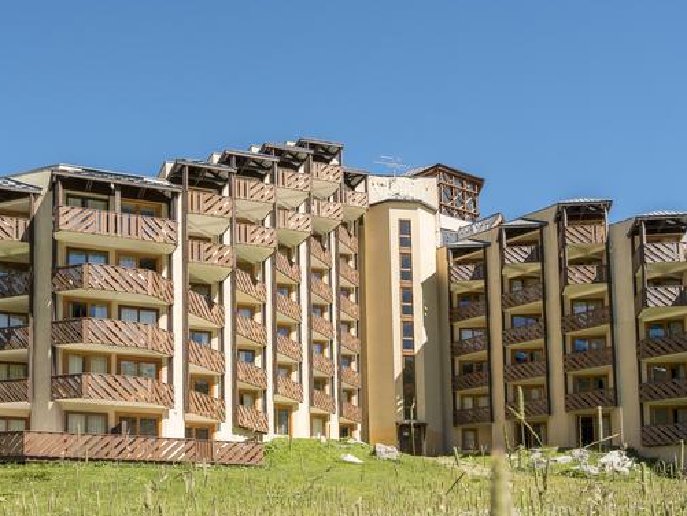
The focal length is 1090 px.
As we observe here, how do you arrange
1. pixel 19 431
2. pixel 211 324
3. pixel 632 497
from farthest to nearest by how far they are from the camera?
1. pixel 211 324
2. pixel 19 431
3. pixel 632 497

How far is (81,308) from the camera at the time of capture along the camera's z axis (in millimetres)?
44613

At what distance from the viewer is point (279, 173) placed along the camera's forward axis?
55375 mm

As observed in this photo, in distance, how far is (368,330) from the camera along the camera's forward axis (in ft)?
204

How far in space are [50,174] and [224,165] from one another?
9933 millimetres

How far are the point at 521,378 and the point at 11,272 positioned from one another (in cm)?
2847

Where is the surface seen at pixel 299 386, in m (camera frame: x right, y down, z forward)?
(-2.17, 6.32, 53.48)

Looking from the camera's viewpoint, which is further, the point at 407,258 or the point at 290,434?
the point at 407,258

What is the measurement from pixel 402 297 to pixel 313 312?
7.46 metres

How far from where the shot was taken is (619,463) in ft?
154

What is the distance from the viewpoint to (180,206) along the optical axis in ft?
153

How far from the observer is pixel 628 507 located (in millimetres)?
7069

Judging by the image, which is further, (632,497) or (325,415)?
(325,415)

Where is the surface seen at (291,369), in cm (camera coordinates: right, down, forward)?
(-264, 563, 5473)

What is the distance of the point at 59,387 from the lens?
41.9m

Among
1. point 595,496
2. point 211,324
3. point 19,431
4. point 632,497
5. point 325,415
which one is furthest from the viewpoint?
point 325,415

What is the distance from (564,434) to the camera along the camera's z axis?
58252 mm

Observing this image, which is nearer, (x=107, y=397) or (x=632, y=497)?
(x=632, y=497)

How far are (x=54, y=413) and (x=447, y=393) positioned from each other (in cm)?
2704

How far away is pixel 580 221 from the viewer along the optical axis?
6068 centimetres

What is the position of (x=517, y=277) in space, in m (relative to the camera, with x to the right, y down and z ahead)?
(9.85, 1.16, 62.83)

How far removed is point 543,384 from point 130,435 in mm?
25915

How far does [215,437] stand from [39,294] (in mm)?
9870
